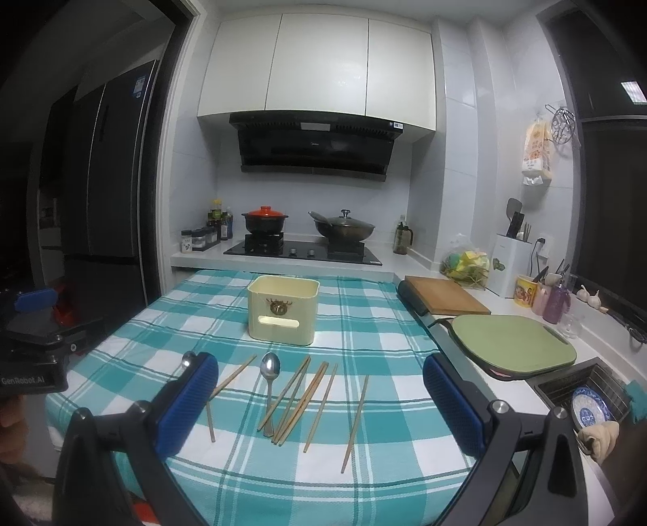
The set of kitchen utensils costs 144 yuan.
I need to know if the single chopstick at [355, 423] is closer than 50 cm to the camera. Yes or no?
yes
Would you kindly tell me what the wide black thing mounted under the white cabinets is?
A range hood.
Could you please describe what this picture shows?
A kitchen with a teal and white checked cloth holding chopsticks, spoons and a cream container, with pots on a stove behind it and two gripper jaws in the foreground.
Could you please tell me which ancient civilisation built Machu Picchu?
Machu Picchu was built by the Inca.
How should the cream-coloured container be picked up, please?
Grip it gently by its opposite sides and keep it upright as you lift.
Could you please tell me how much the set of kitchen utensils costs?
144 yuan.
